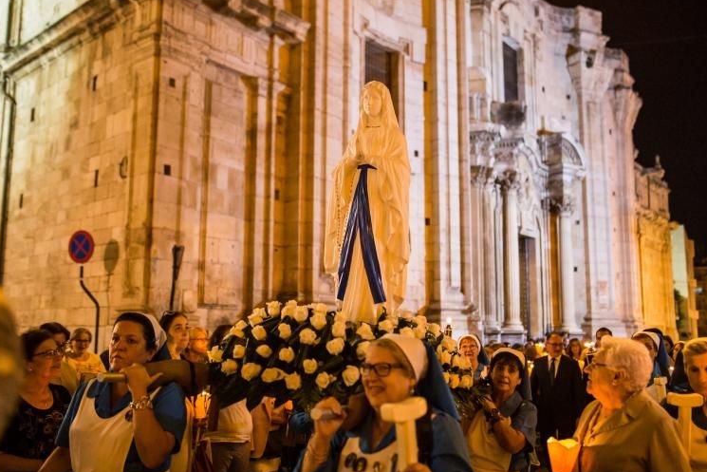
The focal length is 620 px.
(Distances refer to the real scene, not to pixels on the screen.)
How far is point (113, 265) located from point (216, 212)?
225 cm

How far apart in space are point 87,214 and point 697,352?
11.9m

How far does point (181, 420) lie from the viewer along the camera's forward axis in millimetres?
3387

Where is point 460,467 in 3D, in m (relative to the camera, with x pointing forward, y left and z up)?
(2.57, -0.45, -0.97)

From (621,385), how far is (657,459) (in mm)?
435

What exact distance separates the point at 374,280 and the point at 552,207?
76.0 feet

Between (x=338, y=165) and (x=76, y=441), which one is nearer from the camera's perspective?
(x=76, y=441)

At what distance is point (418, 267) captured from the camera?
1712cm

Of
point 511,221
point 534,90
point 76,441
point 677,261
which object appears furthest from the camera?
point 677,261

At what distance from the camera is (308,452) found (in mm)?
2968

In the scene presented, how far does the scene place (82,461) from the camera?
336 centimetres

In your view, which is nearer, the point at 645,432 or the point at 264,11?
the point at 645,432

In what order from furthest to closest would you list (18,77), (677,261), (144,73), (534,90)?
(677,261) > (534,90) > (18,77) > (144,73)

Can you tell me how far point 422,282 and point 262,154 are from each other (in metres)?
6.03

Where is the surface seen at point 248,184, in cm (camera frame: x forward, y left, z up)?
(1362, 231, 112)

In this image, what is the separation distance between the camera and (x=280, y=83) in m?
14.4

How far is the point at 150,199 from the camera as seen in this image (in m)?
11.7

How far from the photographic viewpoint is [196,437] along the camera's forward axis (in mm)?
5592

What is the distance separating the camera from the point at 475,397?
4.54 m

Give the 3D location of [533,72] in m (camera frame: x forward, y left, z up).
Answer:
(27.96, -8.13, 7.35)

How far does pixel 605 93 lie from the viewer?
33.3 m

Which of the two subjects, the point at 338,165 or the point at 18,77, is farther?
the point at 18,77

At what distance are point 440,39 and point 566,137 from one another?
11.3 meters
